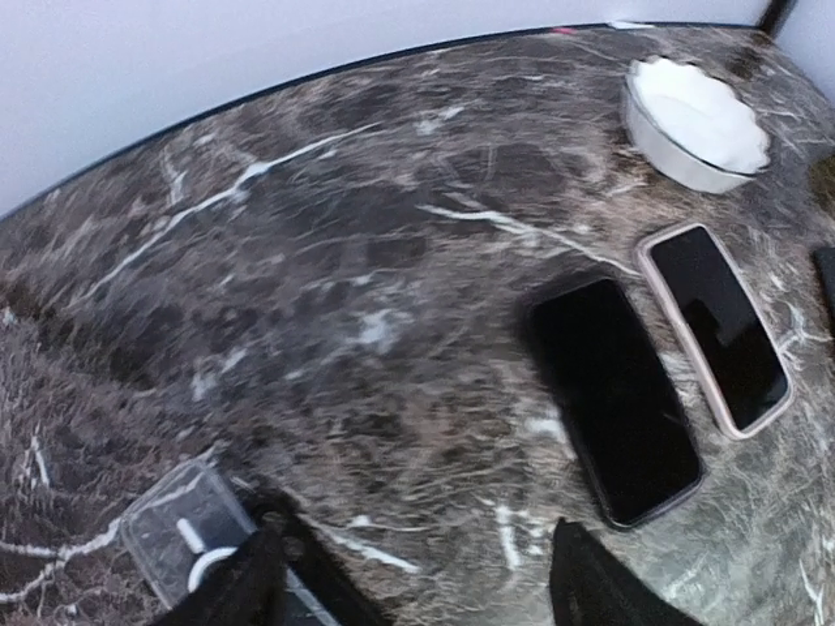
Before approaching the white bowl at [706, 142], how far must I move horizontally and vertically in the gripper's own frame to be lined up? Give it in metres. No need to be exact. right by 0.26 metres, up by 0.10 metres
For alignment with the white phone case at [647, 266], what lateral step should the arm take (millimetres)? right by 162 millimetres
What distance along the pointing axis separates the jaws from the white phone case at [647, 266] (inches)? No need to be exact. approx. 8 inches
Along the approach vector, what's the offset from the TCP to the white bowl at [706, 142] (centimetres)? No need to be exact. approx. 29 centimetres
